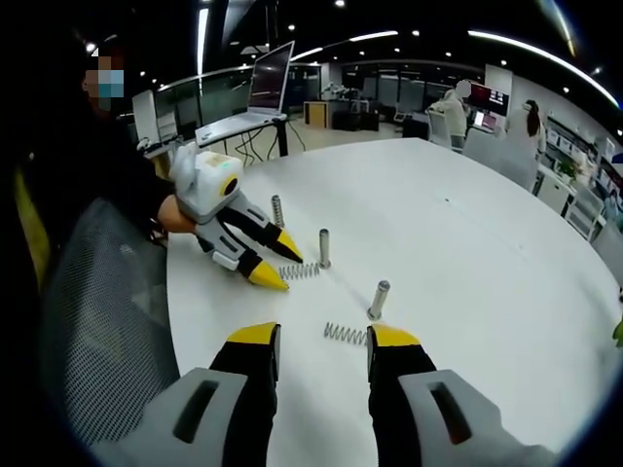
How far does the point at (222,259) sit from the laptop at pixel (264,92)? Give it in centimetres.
approx 62.1 centimetres
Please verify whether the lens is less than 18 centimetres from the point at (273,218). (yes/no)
no
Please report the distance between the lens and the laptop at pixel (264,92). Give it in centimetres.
It's 55.5 centimetres away.
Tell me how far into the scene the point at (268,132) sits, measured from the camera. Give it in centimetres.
411.4 centimetres.
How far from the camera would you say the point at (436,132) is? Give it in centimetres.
183.7 centimetres from the camera.
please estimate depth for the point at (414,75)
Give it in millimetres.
Looks like 3550 millimetres.
